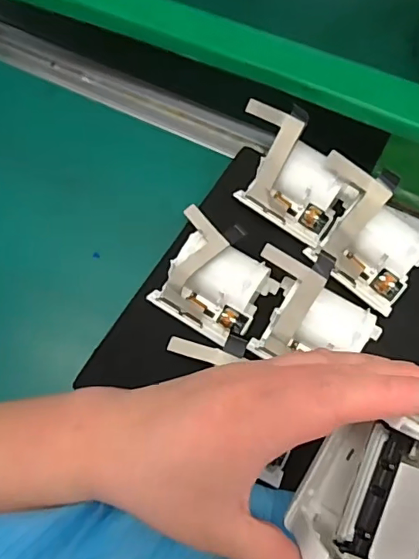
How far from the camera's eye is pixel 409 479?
0.229 meters

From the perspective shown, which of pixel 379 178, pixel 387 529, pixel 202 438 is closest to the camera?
pixel 202 438

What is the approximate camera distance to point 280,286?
1.296ft

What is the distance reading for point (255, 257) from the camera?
370 mm

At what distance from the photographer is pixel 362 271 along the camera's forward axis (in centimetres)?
38.1

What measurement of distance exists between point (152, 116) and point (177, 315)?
0.210m

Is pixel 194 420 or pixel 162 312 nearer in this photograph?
pixel 194 420

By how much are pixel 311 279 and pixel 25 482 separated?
0.213 meters

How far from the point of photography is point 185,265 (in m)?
0.367

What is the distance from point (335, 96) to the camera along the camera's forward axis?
353 mm

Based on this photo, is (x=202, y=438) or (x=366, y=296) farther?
(x=366, y=296)

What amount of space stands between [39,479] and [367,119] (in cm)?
30.6

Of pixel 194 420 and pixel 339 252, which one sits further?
pixel 339 252

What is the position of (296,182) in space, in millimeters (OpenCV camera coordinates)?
(68, -76, 391)

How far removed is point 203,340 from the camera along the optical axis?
0.367 meters

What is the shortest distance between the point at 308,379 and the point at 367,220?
20.1cm

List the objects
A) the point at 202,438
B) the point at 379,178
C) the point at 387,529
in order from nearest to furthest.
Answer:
1. the point at 202,438
2. the point at 387,529
3. the point at 379,178

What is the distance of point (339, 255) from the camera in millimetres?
380

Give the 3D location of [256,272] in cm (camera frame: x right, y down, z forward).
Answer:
(3.4, -0.5, 36.4)

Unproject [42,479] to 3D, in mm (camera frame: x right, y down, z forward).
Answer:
(-79, 95, 236)

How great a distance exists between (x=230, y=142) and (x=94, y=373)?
0.244 m

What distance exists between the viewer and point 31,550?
0.209 m

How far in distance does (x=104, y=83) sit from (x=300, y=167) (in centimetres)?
23.2
